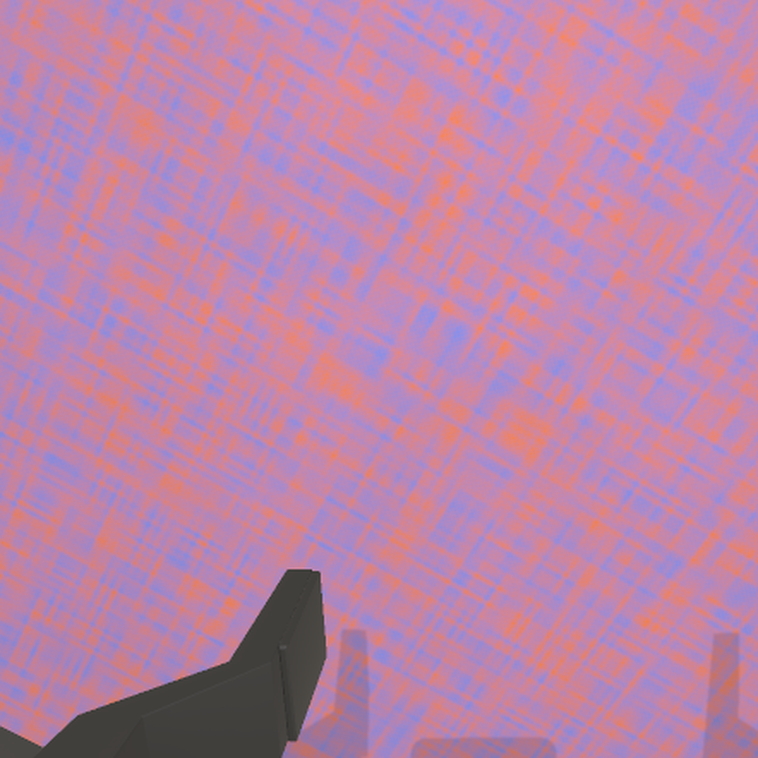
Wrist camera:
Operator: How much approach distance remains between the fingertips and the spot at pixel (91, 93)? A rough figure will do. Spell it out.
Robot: three inches
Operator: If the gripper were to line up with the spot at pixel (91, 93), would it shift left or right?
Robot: left
